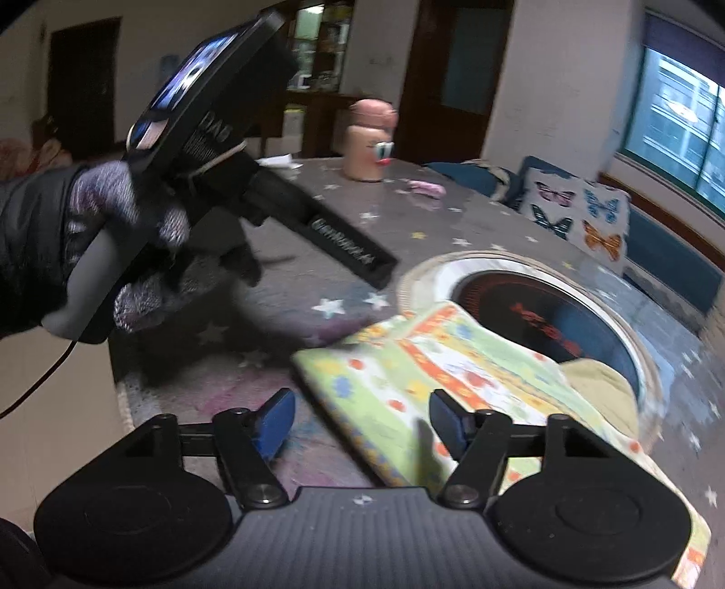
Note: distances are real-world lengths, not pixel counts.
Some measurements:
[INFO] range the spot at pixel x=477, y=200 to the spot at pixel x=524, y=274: 1.0 ft.
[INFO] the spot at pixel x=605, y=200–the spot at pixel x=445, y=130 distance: 4.8 ft.
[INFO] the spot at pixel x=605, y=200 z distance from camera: 4.3 ft.
